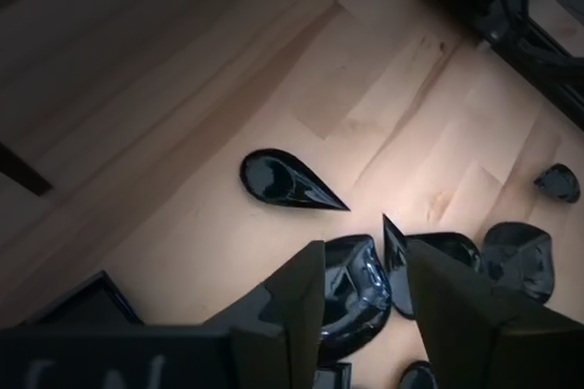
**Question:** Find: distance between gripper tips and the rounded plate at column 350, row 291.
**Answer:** about 17.6 cm

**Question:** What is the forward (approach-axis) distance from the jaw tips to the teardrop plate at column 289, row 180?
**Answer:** about 18.7 cm

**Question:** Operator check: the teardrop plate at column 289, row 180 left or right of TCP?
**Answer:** left

